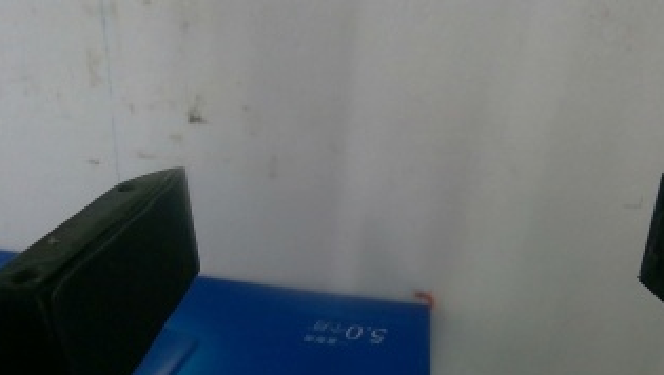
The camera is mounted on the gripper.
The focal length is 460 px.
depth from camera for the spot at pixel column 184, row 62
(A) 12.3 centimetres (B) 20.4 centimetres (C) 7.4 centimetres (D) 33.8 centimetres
(B)
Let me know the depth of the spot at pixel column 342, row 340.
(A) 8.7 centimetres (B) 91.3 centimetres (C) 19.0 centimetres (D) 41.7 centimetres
(C)
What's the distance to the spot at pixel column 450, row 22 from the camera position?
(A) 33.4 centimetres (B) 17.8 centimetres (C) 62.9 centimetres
(B)
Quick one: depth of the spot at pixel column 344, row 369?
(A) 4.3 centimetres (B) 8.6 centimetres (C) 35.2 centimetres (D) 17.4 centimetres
(D)
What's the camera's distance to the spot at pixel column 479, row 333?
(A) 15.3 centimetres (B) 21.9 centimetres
(B)
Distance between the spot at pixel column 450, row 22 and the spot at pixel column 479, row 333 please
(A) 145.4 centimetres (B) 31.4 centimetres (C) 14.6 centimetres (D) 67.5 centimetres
(C)
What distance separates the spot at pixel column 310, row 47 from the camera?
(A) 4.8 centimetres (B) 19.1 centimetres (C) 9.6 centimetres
(B)
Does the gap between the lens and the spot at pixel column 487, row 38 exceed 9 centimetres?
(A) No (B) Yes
(B)
